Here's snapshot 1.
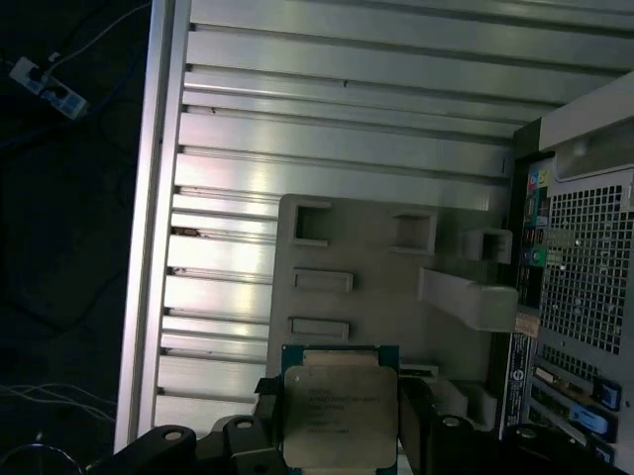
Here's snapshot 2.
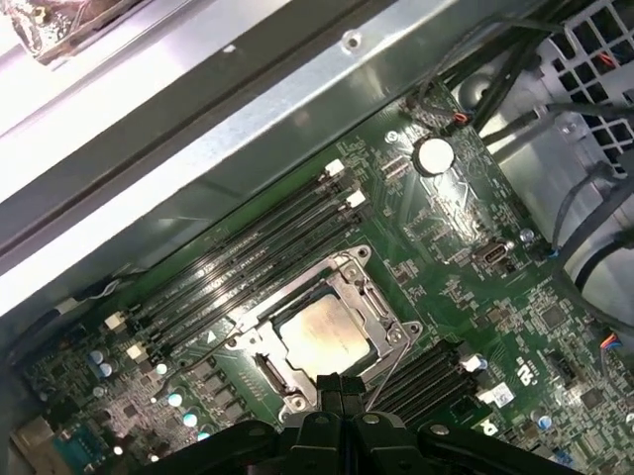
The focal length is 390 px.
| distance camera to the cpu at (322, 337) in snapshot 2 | 23.0 cm |
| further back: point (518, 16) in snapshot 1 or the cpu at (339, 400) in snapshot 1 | point (518, 16) in snapshot 1 |
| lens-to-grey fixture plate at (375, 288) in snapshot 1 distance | 37.8 cm |
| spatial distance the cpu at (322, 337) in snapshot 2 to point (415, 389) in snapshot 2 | 6.7 cm |
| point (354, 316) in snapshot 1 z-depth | 37.8 cm |
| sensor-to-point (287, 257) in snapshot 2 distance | 23.3 cm |
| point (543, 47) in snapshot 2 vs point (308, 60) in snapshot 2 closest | point (308, 60) in snapshot 2 |
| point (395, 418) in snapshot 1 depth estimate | 14.2 cm |
